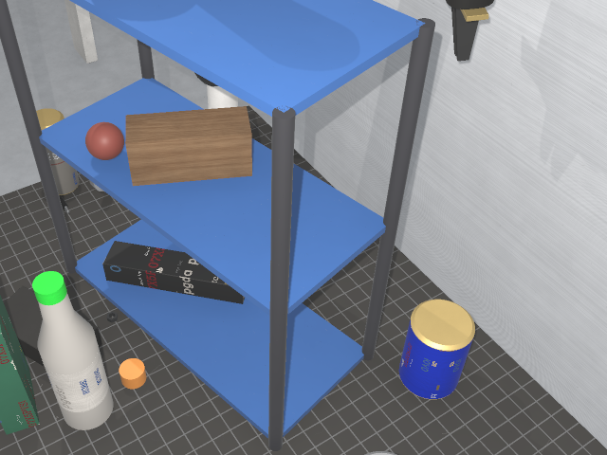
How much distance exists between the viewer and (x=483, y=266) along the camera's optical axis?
1.148 metres

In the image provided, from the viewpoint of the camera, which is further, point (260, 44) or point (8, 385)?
point (8, 385)

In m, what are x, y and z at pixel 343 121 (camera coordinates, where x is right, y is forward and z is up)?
(0.073, 1.326, 0.192)

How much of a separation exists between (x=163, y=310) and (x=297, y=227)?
295 millimetres

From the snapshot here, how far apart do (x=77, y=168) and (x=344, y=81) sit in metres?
0.393

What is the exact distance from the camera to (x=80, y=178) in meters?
1.157

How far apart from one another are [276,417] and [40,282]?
28.6cm

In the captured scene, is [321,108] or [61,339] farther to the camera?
[321,108]

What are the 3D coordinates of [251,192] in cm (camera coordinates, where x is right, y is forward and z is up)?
(-5.6, 79.2, 3.8)

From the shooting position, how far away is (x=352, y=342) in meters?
0.940

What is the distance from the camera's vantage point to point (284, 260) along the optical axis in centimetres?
60.8

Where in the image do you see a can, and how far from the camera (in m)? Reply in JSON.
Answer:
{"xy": [435, 348], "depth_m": 0.821}

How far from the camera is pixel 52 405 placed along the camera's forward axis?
867 mm

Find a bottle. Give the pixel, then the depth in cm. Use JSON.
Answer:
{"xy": [71, 356], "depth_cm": 74.8}

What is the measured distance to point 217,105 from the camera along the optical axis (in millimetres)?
1139

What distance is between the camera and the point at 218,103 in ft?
3.728

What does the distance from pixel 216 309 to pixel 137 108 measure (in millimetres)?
283

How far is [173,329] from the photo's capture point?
37.11 inches

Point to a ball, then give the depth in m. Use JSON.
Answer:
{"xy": [104, 140], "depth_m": 0.792}

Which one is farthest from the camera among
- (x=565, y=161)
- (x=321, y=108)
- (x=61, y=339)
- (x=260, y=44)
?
(x=321, y=108)
